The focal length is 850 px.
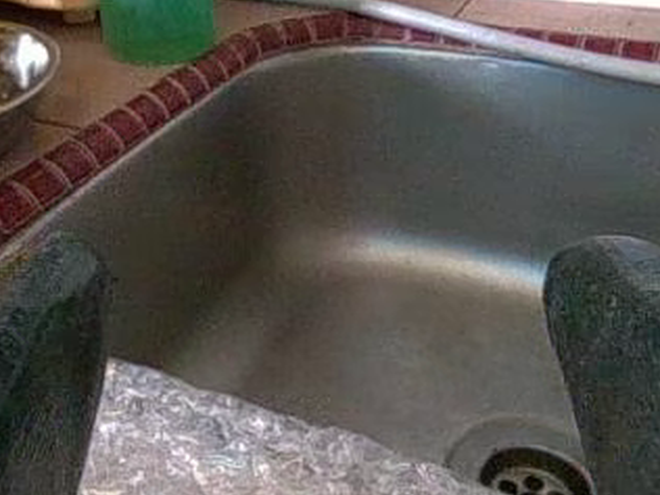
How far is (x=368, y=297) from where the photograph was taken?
1.675 feet

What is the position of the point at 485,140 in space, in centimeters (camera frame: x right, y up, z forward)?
(8.7, 6.1, 48.2)

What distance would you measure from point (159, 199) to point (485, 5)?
23.9 cm

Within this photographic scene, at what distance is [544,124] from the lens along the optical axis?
0.466 metres

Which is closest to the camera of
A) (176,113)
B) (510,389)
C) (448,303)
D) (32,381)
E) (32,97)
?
(32,381)

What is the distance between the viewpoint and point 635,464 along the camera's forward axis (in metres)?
0.083

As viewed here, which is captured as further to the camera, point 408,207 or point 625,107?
point 408,207

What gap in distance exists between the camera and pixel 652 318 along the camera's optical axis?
3.21 inches

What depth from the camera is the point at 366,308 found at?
50.4 centimetres

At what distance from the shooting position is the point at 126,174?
0.366 m

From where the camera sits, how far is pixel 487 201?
0.500m

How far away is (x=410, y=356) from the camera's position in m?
0.474

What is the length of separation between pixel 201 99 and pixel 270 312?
134 mm

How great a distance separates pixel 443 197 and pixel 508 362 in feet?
0.343

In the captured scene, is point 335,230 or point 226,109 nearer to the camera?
point 226,109

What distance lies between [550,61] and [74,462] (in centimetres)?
40.8

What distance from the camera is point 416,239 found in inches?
20.64

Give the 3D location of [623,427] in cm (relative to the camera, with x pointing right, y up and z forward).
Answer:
(2.9, -1.8, 8.6)

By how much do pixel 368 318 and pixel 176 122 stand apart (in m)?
0.170

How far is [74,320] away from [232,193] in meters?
0.382

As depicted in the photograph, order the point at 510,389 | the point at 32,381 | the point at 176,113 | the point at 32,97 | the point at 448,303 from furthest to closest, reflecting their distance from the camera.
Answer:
the point at 448,303, the point at 510,389, the point at 176,113, the point at 32,97, the point at 32,381

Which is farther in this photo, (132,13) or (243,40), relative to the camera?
(243,40)

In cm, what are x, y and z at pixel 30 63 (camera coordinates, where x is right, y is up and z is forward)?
(-12.6, 7.8, 34.4)
